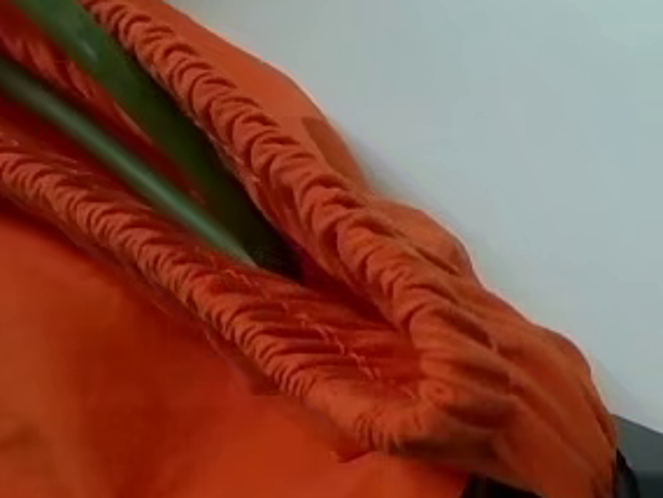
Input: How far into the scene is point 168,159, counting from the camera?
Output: Somewhere near 11.2 cm.
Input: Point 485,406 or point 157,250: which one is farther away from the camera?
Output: Point 157,250 is further.
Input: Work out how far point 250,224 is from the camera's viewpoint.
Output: It's about 10.5 cm away.
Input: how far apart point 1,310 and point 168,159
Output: Roughly 5.2 cm in a straight line.
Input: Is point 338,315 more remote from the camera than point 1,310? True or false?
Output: false
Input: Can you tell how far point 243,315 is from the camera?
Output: Around 9.3 cm.
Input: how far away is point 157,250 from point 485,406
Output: That's roughly 5.1 cm.
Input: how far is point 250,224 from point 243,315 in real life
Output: Just about 1.5 cm.
